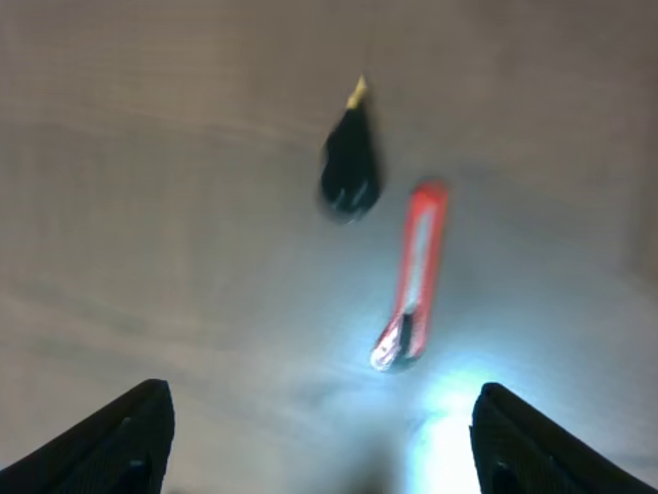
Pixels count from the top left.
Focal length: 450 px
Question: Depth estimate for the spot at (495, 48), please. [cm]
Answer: around 30.7 centimetres

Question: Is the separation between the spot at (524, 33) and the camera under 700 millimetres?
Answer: yes

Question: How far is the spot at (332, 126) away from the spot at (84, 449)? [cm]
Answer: around 31.3 centimetres

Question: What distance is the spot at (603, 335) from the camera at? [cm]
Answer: around 31.9 centimetres

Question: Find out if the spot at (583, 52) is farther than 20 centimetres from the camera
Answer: yes

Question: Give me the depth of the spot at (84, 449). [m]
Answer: around 0.064 metres

